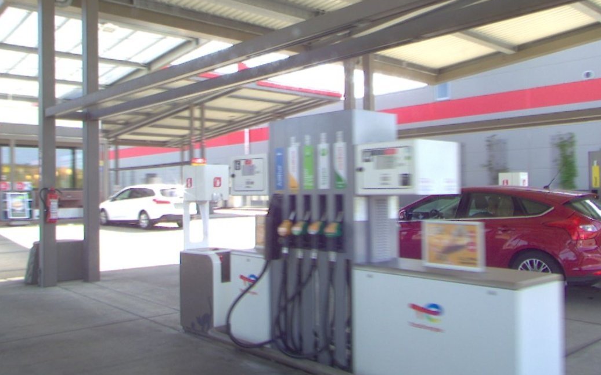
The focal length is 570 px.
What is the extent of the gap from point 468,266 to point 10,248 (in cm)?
1230

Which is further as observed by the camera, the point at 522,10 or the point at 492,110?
the point at 492,110

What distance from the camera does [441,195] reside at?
4.01 metres

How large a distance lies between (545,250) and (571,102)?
24220mm

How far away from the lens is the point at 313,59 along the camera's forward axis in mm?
5215

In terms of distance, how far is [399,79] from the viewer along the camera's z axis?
672 inches

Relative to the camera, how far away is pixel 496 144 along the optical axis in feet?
105

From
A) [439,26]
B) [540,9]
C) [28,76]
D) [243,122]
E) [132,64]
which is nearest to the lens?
[540,9]

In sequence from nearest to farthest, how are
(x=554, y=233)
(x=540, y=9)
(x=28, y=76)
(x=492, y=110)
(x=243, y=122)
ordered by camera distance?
1. (x=540, y=9)
2. (x=554, y=233)
3. (x=28, y=76)
4. (x=492, y=110)
5. (x=243, y=122)

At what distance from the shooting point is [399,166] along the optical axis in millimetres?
3978

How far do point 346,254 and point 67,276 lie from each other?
602cm

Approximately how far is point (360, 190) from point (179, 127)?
3492 cm

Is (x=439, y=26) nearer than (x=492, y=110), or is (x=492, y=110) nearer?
(x=439, y=26)

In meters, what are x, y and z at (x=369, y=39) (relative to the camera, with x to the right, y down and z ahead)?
(0.56, -1.18, 4.77)

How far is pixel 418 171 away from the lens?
387 centimetres

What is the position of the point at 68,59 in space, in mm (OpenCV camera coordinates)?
(-7293, -3890, 17260)

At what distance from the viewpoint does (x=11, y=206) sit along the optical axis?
63.4 feet

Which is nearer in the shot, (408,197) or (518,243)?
(408,197)

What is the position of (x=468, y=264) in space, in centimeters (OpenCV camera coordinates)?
(110, 49, 390)

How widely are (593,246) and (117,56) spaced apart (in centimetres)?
1538

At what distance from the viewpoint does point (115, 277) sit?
8.96m

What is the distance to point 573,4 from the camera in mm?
3812

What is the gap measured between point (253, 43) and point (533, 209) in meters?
5.38
